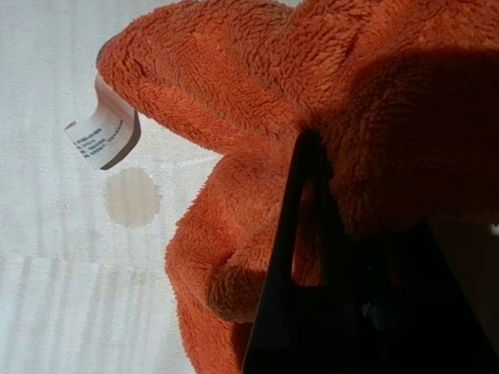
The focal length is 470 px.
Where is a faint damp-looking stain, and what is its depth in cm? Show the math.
Location: (132, 193)
Endpoints: (130, 168), (134, 226)
Apparent size = sqrt((134 - 130)**2 + (226 - 168)**2) = 58 px
Physical size ~ 2.5 cm
Distance from the camera = focal length * physical size / apparent size = 470 * 2.5 / 58 = 20.3 cm
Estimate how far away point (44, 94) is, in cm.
20.0
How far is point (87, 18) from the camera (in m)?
0.199
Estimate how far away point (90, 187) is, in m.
0.200
